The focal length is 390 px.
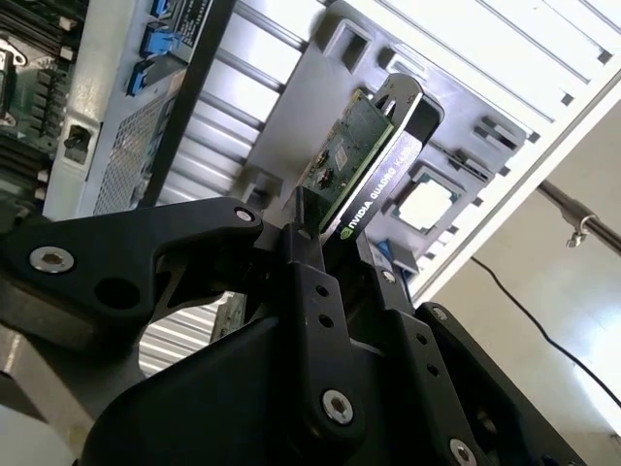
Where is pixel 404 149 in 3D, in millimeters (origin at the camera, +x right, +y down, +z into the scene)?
(30, -26, 123)

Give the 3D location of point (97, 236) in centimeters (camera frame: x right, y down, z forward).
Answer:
(-4.1, 0.1, 7.4)

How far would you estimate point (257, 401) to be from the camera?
0.064 m

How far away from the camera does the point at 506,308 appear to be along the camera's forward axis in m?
1.650

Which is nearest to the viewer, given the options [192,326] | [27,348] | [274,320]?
[27,348]

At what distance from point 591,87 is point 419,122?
328 mm

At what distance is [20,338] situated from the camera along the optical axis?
0.061m

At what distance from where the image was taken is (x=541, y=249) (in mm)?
1486

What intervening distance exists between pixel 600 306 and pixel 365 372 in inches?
80.53

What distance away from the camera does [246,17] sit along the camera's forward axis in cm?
30.9

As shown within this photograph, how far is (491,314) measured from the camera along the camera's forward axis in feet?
5.459

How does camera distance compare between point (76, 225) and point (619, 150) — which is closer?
point (76, 225)

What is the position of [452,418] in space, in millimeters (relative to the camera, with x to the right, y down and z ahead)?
(26, 35, 70)

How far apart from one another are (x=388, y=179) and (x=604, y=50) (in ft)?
1.089

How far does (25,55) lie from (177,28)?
0.404 ft

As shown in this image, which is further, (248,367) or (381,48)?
(381,48)

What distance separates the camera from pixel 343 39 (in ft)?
0.976

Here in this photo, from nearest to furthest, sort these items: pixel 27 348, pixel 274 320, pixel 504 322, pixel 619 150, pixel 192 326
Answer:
1. pixel 27 348
2. pixel 274 320
3. pixel 192 326
4. pixel 619 150
5. pixel 504 322

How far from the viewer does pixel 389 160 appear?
0.125 meters

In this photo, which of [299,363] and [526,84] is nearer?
[299,363]

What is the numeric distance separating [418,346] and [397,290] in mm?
31

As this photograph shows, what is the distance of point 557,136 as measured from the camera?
36.4 cm

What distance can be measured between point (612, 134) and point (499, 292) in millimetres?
705
